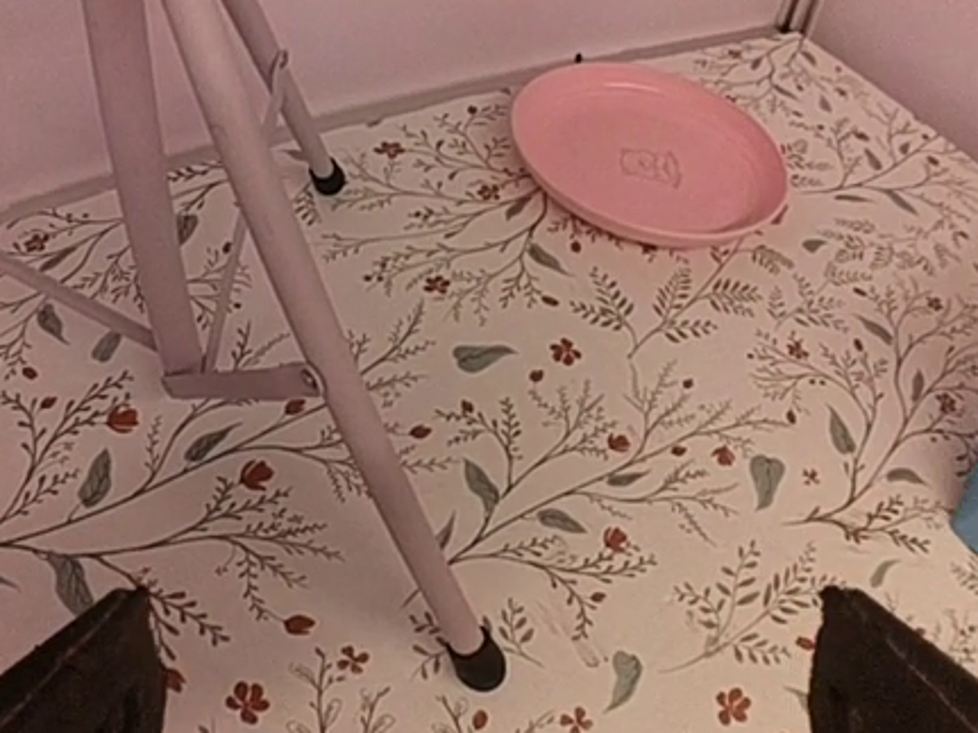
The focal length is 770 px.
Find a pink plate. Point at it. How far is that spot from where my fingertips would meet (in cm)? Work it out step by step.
Where the fingertips would meet: at (485, 644), depth ~ 9.4 cm
Pink plate: at (654, 159), depth ~ 53.6 cm
Forward = object depth - fingertip depth = 53.6 - 9.4 = 44.2 cm
Right of the fingertips ~ 12.1 cm
Down from the fingertips ~ -11.8 cm
Distance = sqrt(forward**2 + right**2 + down**2) = sqrt(44.2**2 + 12.1**2 + (-11.8)**2) = 47.3 cm
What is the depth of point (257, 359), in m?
0.379
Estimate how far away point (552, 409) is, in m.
0.380
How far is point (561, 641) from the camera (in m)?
0.293
